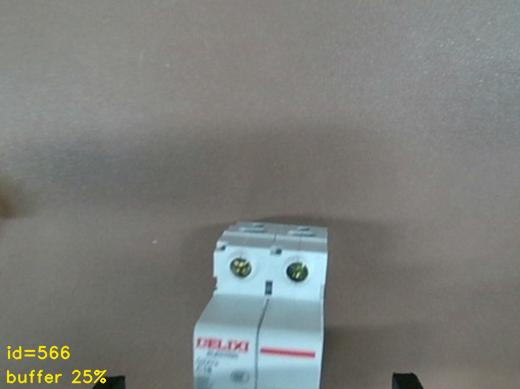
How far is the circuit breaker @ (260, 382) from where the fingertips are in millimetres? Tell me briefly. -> The circuit breaker @ (260, 382) sits 37 mm from the gripper's fingertips.
